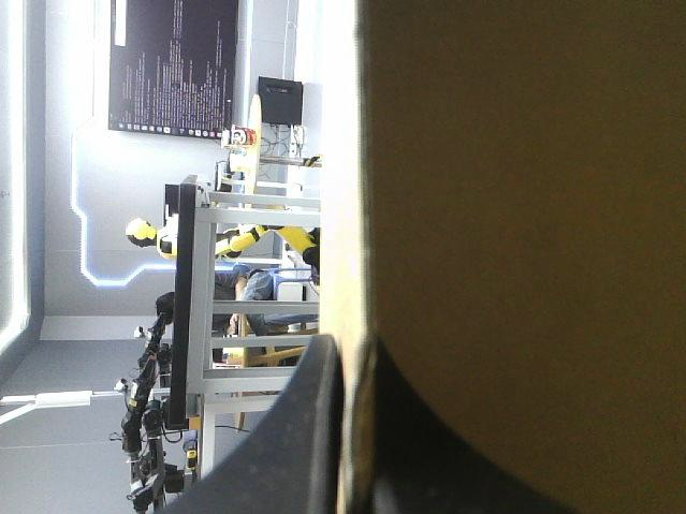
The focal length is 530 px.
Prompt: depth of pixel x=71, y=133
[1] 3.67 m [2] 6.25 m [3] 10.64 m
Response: 1

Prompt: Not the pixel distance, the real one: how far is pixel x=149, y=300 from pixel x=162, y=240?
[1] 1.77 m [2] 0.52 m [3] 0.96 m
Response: 1

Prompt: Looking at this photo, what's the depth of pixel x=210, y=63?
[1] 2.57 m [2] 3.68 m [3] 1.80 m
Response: 2

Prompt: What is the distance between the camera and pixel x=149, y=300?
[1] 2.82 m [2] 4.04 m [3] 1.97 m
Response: 2

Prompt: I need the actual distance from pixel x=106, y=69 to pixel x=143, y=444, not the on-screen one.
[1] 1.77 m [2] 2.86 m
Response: 2

